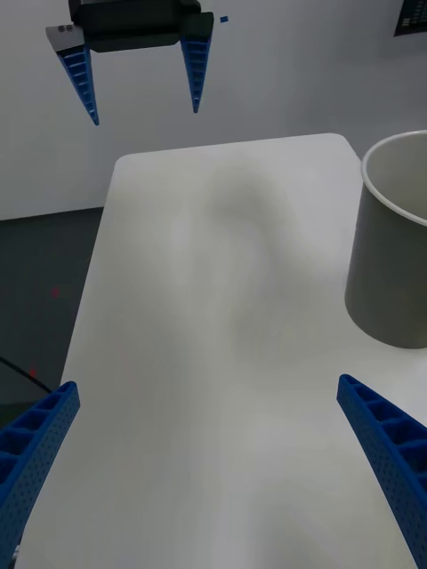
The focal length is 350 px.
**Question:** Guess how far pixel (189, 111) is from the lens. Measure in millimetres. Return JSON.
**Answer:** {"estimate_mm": 1652}

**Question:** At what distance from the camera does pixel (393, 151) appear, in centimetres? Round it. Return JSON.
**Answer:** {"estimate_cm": 44}

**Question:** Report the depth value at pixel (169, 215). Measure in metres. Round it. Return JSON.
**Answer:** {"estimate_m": 0.75}

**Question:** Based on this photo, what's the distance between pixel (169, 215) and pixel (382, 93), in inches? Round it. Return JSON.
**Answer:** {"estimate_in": 60}

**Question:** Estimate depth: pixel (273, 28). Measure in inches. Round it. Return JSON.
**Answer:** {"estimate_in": 57}

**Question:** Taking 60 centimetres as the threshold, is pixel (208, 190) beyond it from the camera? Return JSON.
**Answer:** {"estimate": true}

